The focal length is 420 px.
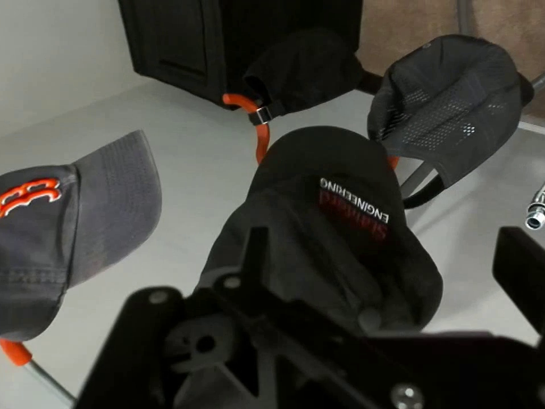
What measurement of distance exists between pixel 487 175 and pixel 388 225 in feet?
3.098

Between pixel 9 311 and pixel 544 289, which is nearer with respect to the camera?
pixel 544 289

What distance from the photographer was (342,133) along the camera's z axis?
1.098ft

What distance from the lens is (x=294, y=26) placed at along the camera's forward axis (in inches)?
52.14

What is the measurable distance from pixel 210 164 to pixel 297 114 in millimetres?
386

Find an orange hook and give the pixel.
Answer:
[263, 142]

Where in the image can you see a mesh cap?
(447, 107)

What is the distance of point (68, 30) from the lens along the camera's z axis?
4.692ft

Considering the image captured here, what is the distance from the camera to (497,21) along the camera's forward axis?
4.276 ft

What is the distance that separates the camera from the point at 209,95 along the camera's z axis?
4.298ft

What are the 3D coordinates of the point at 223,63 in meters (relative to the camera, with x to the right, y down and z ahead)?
(-0.136, -0.399, 1.197)

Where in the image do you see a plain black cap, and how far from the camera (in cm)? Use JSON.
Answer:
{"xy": [305, 74], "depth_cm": 62.2}

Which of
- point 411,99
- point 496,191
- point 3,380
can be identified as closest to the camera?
point 411,99

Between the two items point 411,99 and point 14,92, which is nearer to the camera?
point 411,99

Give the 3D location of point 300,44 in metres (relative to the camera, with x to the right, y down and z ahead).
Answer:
(0.042, -0.241, 0.623)

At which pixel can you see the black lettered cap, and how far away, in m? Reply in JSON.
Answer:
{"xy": [332, 228], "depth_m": 0.284}

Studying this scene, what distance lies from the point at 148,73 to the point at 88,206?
1.227m

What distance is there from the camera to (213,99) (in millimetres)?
1304

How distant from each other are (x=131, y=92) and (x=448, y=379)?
5.752 feet

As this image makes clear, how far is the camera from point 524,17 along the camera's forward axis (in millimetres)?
1248

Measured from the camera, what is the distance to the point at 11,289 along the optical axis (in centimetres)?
34.6
